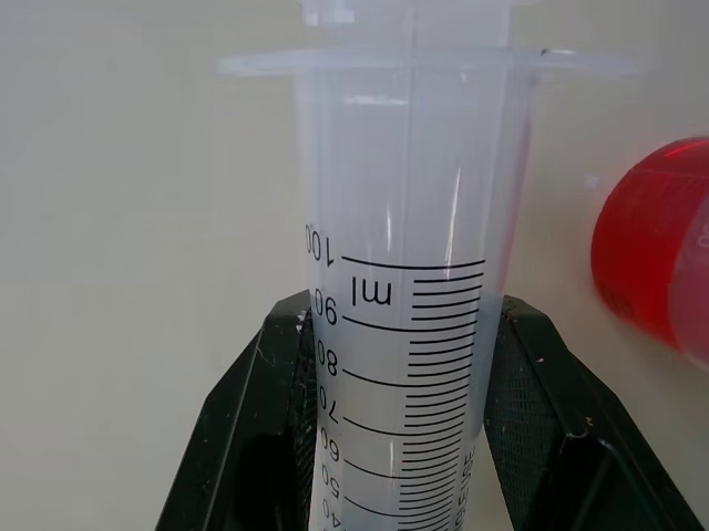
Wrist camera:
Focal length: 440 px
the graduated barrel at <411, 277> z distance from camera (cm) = 7
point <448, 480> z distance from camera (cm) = 9
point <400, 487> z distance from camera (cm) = 8
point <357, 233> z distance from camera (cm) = 7
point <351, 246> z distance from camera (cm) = 7
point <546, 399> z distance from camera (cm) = 6
